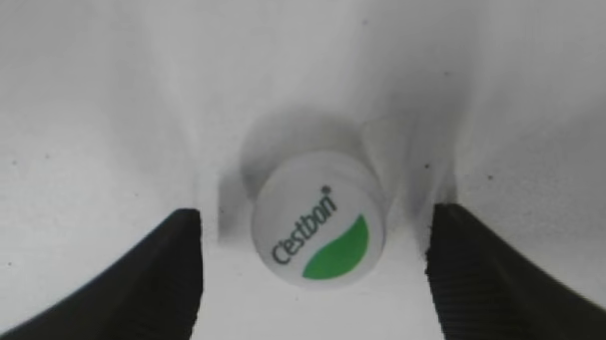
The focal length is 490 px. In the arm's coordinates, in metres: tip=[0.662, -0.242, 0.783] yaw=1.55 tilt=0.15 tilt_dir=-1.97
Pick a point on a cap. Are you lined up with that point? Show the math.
Cap: at (316, 228)
Going straight down, the gripper lands at: (317, 243)
Offset right in the image ≈ 0.001 m
Offset up in the image ≈ 0.011 m
Image right, in the arm's axes = (cos(yaw), sin(yaw)) = (cos(1.55), sin(1.55)) = (0.021, 1.000)
Image up, in the arm's axes = (-sin(yaw), cos(yaw)) = (-1.000, 0.021)
Move = offset right * image right + offset up * image up = 0.001 * (0.021, 1.000) + 0.011 * (-1.000, 0.021) = (-0.011, 0.001) m
Goal = tip + move = (0.662, -0.242) + (-0.011, 0.001) = (0.651, -0.241) m
Distance to move = sqrt((-0.011)^2 + 0.001^2) = 0.011 m
Lined up (within 0.02 m)? 0.011 < 0.02, so yes
